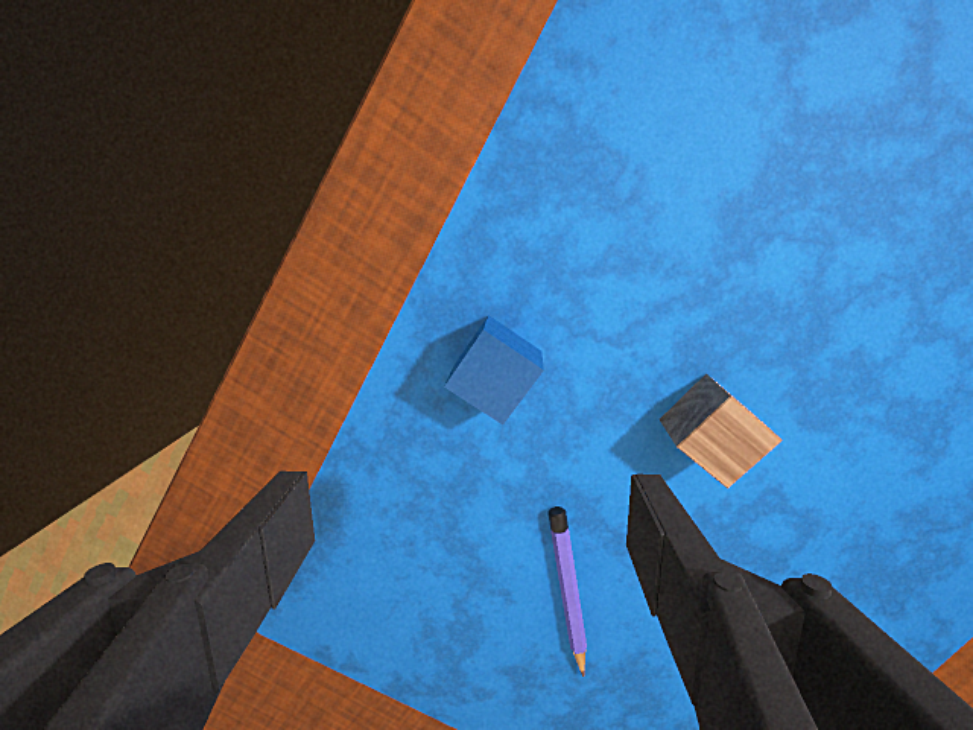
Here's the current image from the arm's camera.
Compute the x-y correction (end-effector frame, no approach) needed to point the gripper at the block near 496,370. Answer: Correction is 0.6 centimetres to the right and 0.9 centimetres up.
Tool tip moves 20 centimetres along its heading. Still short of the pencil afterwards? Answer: no
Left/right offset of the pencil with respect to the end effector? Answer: About 4.6 centimetres to the right.
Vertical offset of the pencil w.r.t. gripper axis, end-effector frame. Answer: Approximately 12.3 centimetres down.
